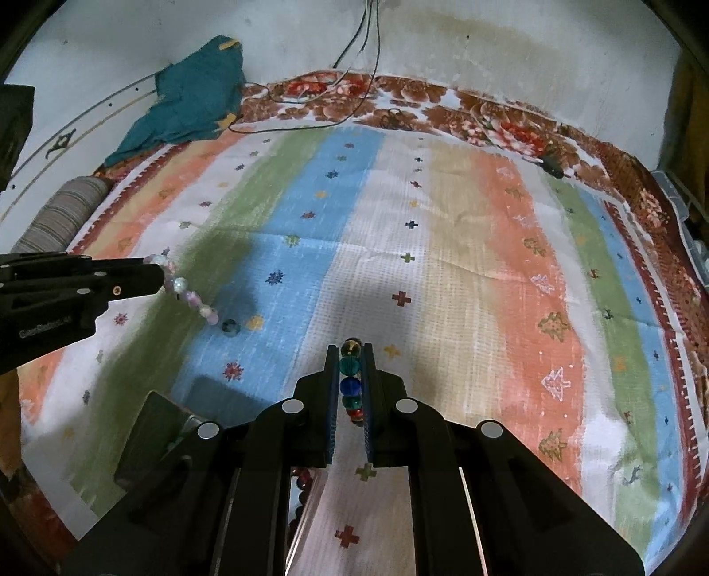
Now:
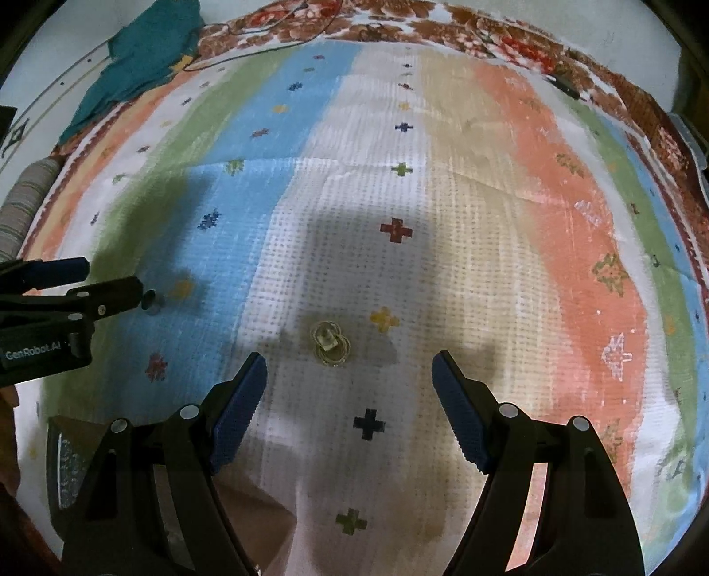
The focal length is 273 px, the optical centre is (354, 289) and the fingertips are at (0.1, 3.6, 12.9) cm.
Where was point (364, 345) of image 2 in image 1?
[379, 365]
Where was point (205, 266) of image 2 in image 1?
[273, 309]
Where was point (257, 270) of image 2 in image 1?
[313, 316]
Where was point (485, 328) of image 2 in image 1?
[453, 359]
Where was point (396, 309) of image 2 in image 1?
[399, 345]
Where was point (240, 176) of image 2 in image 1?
[296, 249]
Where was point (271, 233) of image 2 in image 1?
[322, 293]
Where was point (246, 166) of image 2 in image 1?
[301, 242]
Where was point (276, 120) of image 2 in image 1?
[319, 205]
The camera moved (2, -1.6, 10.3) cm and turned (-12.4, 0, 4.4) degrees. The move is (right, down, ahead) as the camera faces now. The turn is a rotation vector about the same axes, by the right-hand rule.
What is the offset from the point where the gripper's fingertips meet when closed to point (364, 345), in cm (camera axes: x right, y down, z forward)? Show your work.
Same point in image 1: (379, 365)
Lens distortion: small
With the camera's turn undone = (379, 365) rotated by (12.4, 0, -4.4) degrees = (381, 302)
Parallax in y = 302 − 345 = -43 px
Pixels from centre = 302 − 289 = 13 px
Depth = (focal length × move down − pixels from centre × move ahead) / parallax = (273 × (-1.6) − 13 × 10.3) / (-43) = (-436.8 − 133.9) / (-43) = -570.7 / (-43) = 13.3 cm
Right of the camera = (x − centre x) × depth / focal length = (364 − 354) × 13.3 / 273 = 0.5 cm
Down from the camera = (y − centre y) × depth / focal length = (345 − 289) × 13.3 / 273 = 2.7 cm
From the fingertips = (right, down, depth) − fingertips = (0.5, 2.7, 13.3) − (0.1, 3.6, 12.9) = (0.4, -0.9, 0.4) cm
Between the fingers? maybe
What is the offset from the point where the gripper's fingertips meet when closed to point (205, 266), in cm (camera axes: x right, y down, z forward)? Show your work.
Same point in image 1: (273, 309)
Lens distortion: too large to triangulate
Depth ≈ 16.9 cm
Right of the camera ≈ -10.3 cm
Down from the camera ≈ -1.6 cm
From the fingertips = (right, down, depth) − fingertips = (-10.3, -1.6, 16.9) − (0.1, 3.6, 12.9) = (-10.4, -5.2, 4.0) cm
Between the fingers? no
